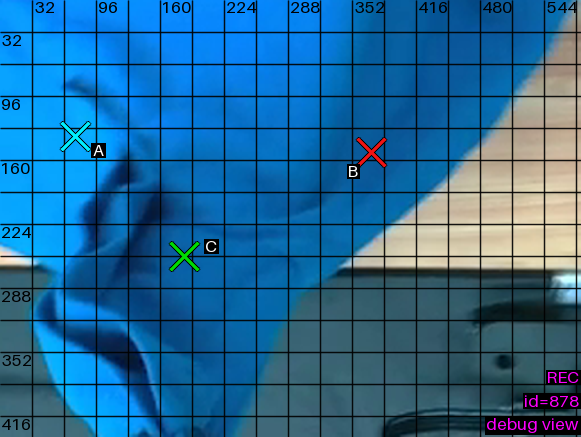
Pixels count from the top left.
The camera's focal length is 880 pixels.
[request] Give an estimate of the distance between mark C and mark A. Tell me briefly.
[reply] As the crow flies, mark C to mark A is 7.2 cm.
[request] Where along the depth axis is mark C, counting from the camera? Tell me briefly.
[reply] Relative to the camera, mark C sits at a depth of 23.5 cm.
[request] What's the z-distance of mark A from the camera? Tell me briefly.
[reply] The distance from the camera to mark A is 28.1 cm.
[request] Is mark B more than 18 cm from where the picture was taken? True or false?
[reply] True.
